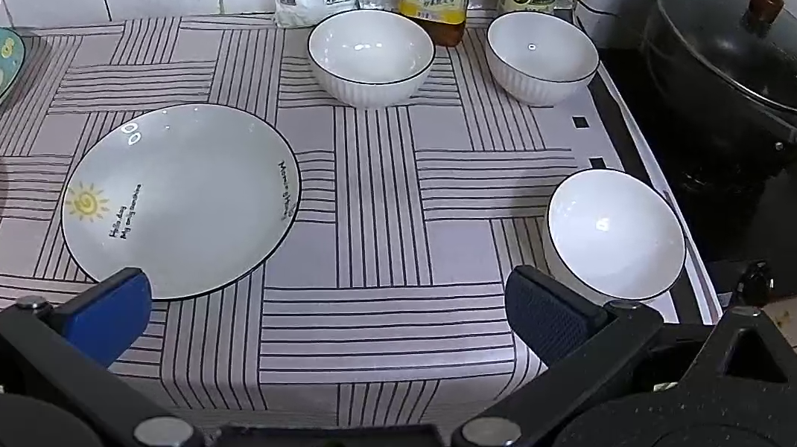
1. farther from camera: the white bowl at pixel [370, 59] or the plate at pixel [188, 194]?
The white bowl.
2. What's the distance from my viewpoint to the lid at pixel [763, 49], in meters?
0.518 m.
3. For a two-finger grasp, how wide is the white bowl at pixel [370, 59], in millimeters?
116 mm.
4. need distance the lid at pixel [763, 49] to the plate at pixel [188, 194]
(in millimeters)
673 mm.
